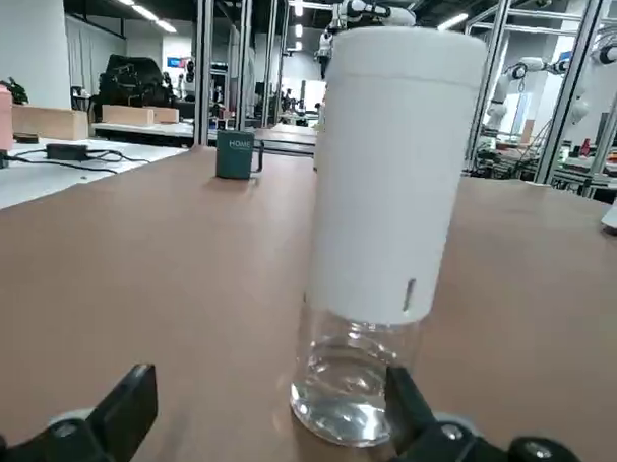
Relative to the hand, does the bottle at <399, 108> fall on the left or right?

I'm going with right.

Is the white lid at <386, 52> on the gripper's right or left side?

The answer is right.

